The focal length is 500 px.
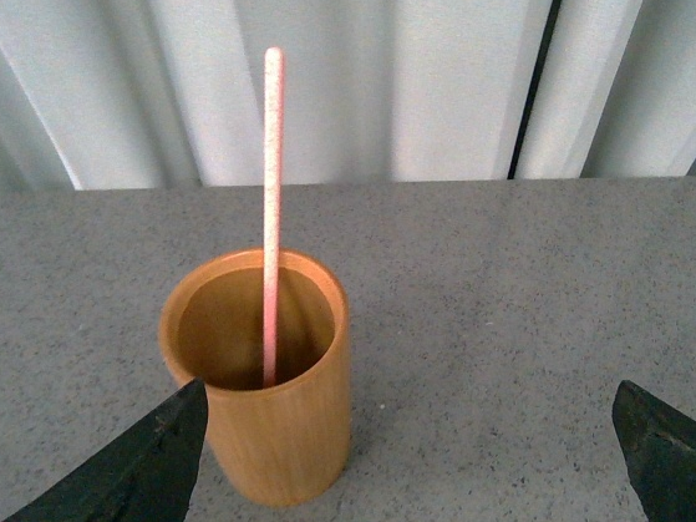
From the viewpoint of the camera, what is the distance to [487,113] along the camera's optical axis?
447 mm

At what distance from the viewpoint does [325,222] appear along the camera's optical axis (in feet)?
1.514

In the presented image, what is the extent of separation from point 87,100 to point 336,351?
1.194 ft

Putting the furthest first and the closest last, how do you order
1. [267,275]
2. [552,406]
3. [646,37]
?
[646,37], [552,406], [267,275]

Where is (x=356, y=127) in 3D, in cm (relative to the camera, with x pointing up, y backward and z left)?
(13.1, -49.4, -0.9)

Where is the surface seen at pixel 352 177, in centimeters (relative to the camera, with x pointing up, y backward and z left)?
(8.8, -52.9, -0.6)

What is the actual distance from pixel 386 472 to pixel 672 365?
22.0 cm

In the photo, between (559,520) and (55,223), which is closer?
(559,520)

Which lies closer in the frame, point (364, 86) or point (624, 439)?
point (624, 439)

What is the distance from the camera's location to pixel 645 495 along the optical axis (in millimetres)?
87

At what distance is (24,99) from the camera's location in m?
0.434

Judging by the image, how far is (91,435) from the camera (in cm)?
31.3

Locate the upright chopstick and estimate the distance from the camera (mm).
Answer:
(272, 201), 225 mm

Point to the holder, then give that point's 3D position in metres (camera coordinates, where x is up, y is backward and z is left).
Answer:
(272, 394), at (-0.050, -0.184, 0.028)

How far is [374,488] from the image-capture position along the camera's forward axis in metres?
0.284

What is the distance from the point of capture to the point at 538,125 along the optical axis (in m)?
0.472

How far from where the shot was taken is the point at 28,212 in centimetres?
48.0

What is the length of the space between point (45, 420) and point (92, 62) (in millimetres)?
283

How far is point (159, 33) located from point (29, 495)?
35.5 cm
